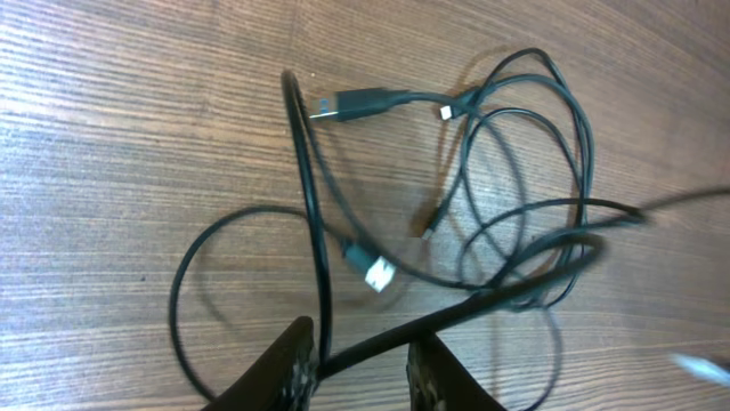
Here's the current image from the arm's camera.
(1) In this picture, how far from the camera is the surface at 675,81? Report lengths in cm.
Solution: Roughly 32cm.
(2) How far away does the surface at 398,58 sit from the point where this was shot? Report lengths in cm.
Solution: Roughly 21cm from the viewpoint.
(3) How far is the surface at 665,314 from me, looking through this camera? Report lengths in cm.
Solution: That's 37cm.
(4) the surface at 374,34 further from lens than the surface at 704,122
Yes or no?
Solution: No.
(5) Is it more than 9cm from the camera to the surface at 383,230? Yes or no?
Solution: Yes.
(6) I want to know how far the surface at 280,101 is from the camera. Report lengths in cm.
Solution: About 18cm.
